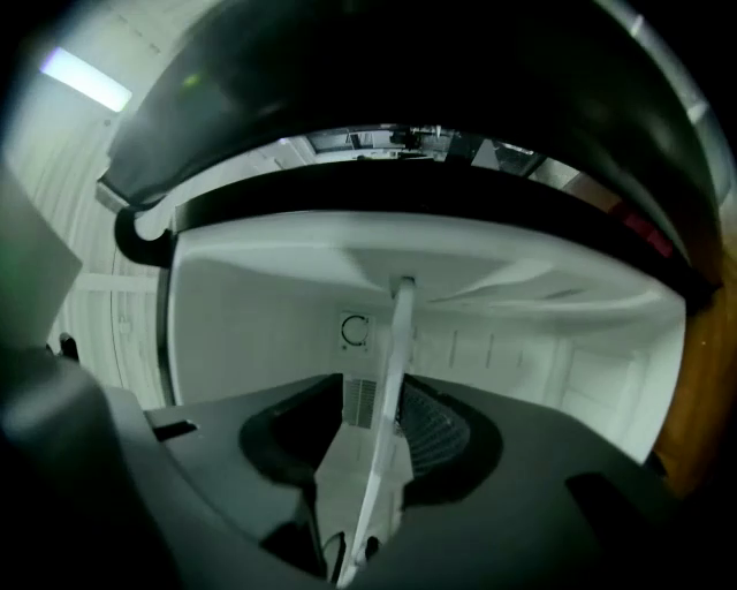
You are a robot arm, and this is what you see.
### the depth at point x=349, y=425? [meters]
about 0.261 m

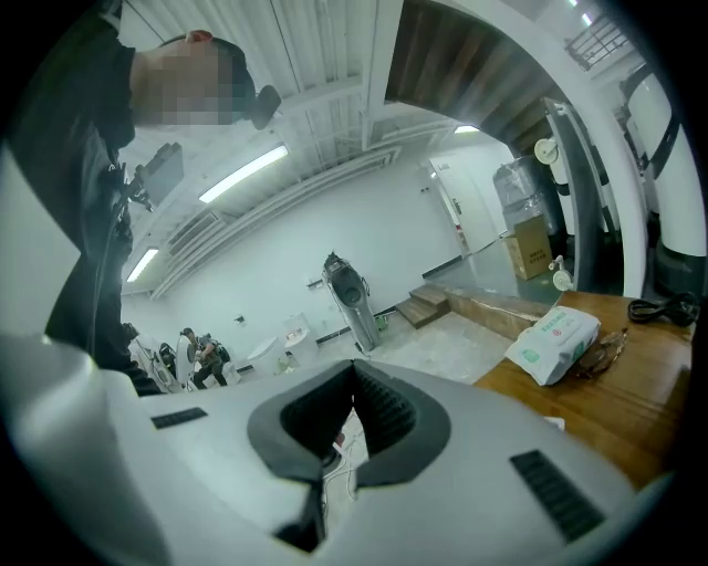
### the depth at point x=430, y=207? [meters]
about 2.936 m

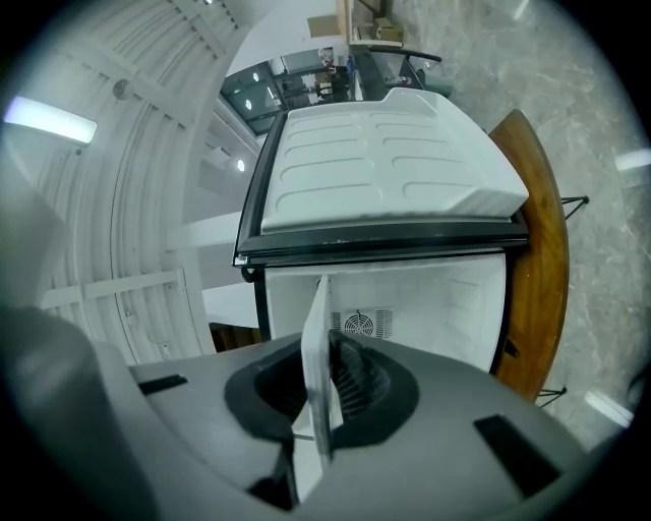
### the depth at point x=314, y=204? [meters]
about 0.210 m

